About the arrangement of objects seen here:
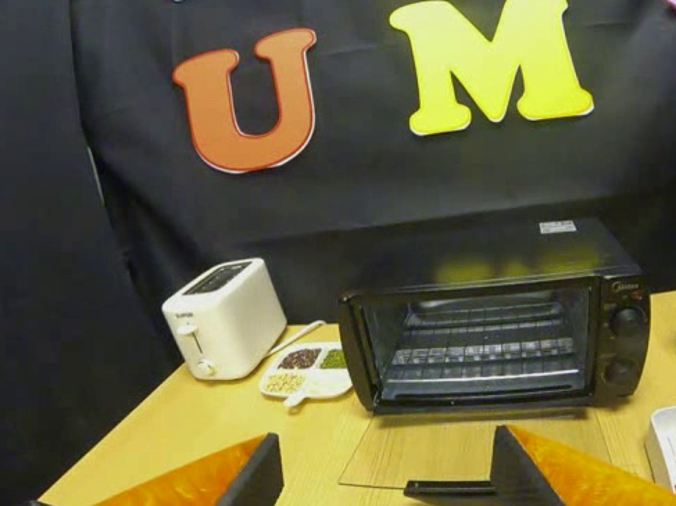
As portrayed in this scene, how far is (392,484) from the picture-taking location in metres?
0.392

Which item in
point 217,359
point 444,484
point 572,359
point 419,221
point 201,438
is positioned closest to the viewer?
point 444,484

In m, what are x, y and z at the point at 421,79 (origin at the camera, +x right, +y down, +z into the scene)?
(0.139, -0.345, 0.712)

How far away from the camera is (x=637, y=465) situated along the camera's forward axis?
308mm

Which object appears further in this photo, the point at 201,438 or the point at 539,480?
the point at 201,438

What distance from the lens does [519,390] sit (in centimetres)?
43.6

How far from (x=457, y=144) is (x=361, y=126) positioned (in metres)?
0.173

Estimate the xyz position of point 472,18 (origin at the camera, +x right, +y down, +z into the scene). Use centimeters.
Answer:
(22.6, -47.4, 65.7)

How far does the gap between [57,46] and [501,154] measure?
3.211 feet

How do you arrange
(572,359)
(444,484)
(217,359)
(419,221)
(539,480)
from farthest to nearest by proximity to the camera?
(419,221) > (217,359) > (572,359) > (444,484) > (539,480)

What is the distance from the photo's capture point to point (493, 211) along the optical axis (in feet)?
2.414

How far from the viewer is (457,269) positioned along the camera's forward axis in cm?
45.8

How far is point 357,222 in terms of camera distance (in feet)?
2.636

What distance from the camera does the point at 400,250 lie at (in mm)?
575

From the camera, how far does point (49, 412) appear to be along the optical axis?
721 mm

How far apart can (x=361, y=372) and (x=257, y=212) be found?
46.5 cm

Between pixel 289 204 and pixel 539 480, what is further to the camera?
pixel 289 204

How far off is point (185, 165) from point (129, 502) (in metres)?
0.842

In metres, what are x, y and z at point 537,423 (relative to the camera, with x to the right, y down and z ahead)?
(0.215, 0.216, 0.420)

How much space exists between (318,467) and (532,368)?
27.2 centimetres

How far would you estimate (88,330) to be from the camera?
0.829 metres

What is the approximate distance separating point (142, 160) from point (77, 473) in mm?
689

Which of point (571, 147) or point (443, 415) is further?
point (571, 147)
